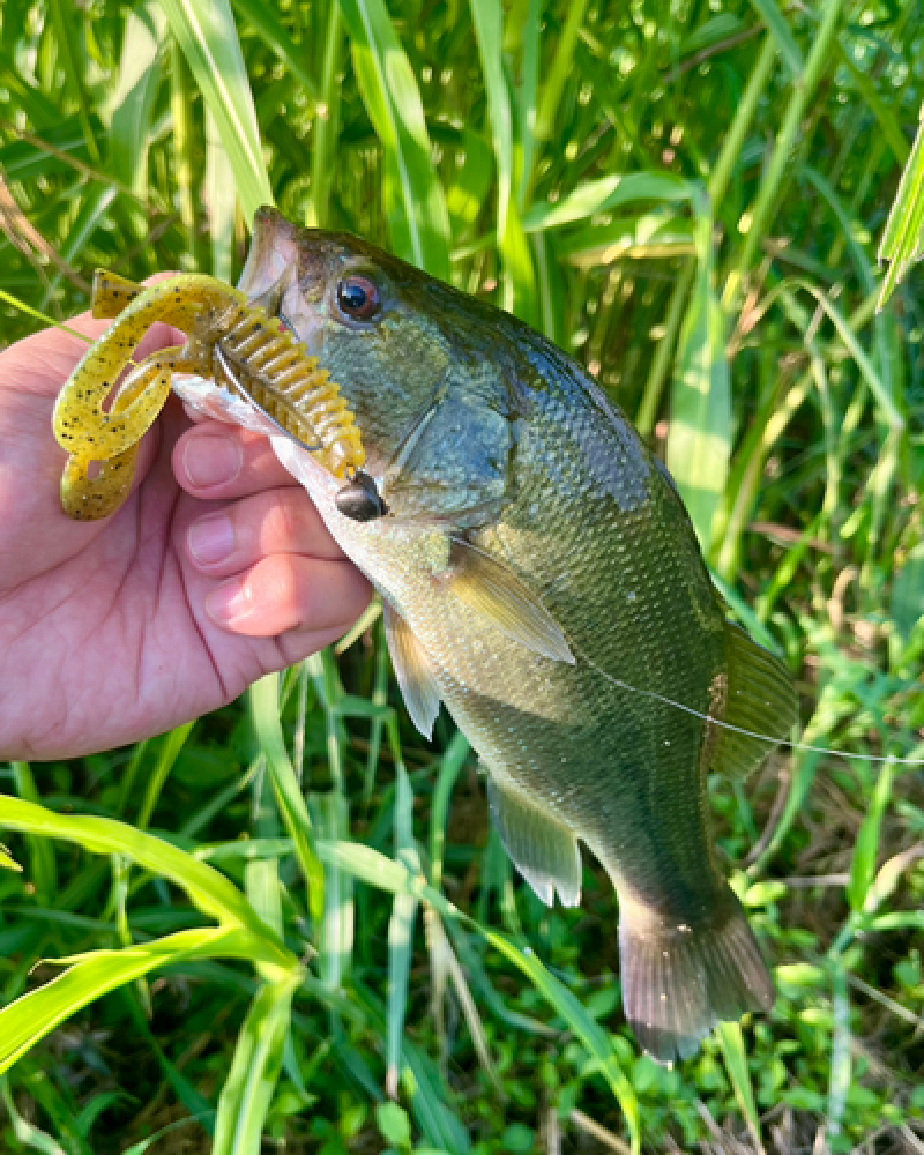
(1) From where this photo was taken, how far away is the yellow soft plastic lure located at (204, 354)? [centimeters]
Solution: approximately 25.0 cm
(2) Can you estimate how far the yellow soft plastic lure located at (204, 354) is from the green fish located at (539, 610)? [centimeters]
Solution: approximately 10.8 cm
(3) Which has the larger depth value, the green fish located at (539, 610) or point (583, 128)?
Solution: point (583, 128)
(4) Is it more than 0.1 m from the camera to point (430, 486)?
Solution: yep
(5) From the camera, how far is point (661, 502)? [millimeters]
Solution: approximately 298 mm
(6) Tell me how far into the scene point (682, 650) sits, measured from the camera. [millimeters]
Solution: approximately 310 mm
